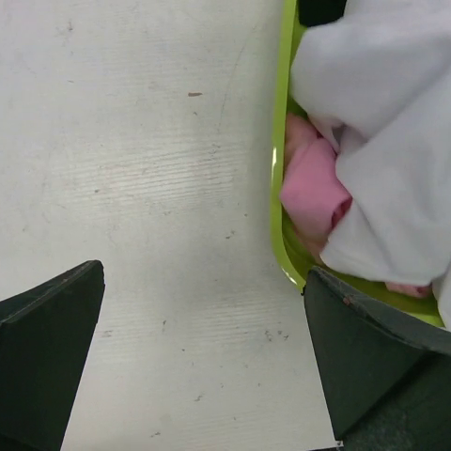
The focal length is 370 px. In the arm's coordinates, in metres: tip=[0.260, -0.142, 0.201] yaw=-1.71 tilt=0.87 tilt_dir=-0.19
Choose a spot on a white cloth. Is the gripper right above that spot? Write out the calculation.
White cloth: pixel (416, 75)
Going straight down, the gripper lands at: (201, 245)
Error right in the picture ≈ 0.121 m
Error up in the picture ≈ 0.105 m
Picture right, in the arm's axes = (cos(yaw), sin(yaw)) = (cos(-1.71), sin(-1.71)) = (-0.139, -0.990)
Picture up, in the arm's axes = (-sin(yaw), cos(yaw)) = (0.990, -0.139)
Move = error right × picture right + error up × picture up = 0.121 × (-0.139, -0.990) + 0.105 × (0.990, -0.139) = (0.087, -0.134) m
Goal = tip + move = (0.260, -0.142) + (0.087, -0.134) = (0.347, -0.276) m
Length of the move = √(0.087² + (-0.134)²) = 0.160 m
Lined up (within 0.02 m)? 0.160 ≥ 0.02, so no
